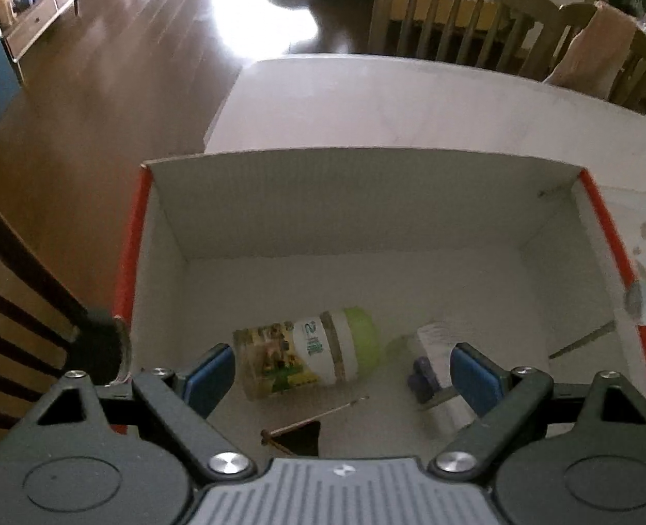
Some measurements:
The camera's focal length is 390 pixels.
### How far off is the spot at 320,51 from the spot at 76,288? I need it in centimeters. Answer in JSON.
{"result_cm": 152.0}

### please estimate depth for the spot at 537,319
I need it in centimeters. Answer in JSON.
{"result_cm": 28.4}

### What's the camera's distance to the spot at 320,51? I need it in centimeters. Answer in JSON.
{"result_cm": 172.5}

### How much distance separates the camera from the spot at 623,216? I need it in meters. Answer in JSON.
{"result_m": 0.351}

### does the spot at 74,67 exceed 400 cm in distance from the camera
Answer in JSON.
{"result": false}

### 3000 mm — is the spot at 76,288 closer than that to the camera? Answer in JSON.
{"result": true}

